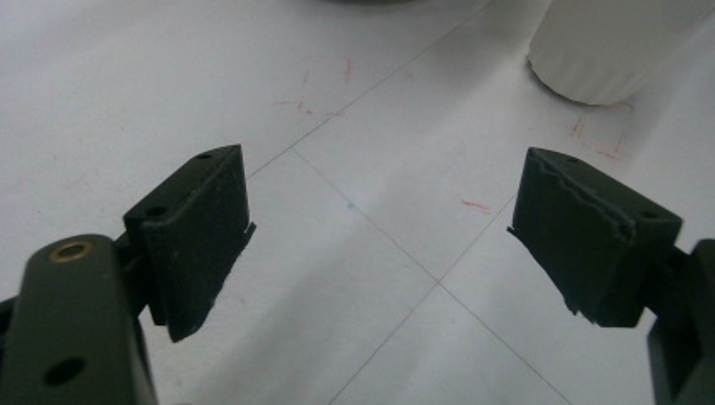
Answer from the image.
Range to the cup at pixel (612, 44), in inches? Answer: 6 inches
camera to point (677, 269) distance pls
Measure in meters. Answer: 0.07 meters
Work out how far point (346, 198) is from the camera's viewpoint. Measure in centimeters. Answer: 16 centimeters
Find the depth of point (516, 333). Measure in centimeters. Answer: 14 centimeters
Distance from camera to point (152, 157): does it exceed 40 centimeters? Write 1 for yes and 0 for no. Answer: 0
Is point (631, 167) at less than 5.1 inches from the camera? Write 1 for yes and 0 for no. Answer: 0
